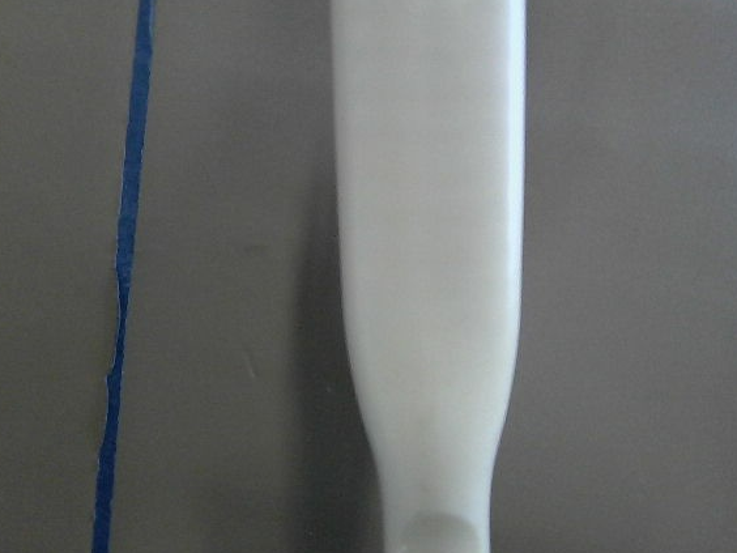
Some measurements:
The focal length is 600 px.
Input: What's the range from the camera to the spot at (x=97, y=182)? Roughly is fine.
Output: 332 mm
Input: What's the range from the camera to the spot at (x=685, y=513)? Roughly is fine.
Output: 353 mm
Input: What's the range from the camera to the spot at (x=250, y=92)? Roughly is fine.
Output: 320 mm
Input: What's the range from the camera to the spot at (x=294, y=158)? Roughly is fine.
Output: 326 mm
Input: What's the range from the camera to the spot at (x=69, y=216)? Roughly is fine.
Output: 336 mm
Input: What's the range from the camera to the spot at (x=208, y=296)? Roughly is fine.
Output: 341 mm
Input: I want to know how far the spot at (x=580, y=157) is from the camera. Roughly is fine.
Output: 320 mm
